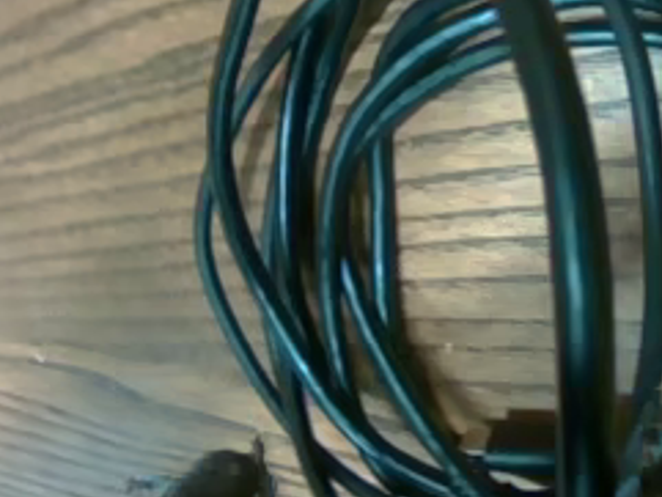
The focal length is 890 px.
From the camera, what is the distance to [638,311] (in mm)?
161

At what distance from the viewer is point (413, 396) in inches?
7.35

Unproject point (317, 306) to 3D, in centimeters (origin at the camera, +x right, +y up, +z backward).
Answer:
(-0.2, -1.2, -19.1)

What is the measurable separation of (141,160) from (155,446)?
7.9 cm

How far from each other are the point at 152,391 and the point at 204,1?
0.345 feet

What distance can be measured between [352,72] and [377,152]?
18mm

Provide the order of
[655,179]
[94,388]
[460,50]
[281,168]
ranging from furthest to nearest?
[94,388]
[281,168]
[460,50]
[655,179]

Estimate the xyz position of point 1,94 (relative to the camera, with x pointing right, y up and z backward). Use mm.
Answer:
(-87, 42, -251)

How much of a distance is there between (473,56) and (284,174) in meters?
0.05

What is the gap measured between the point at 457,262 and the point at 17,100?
133 mm

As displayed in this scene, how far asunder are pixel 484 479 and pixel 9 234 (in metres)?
0.15

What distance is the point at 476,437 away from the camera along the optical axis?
7.54 inches

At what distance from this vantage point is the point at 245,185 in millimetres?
208

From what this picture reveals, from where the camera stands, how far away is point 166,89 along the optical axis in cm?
21.6

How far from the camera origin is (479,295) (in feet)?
0.59

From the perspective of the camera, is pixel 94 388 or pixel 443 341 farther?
pixel 94 388

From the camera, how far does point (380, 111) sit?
0.566 feet

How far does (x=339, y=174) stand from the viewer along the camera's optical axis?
0.585ft

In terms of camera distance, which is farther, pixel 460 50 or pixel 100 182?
pixel 100 182

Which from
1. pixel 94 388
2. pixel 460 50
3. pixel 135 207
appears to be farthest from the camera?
pixel 94 388

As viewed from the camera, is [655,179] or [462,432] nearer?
[655,179]

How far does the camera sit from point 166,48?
21.2cm

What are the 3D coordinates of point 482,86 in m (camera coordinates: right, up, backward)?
(0.029, 0.031, -0.168)
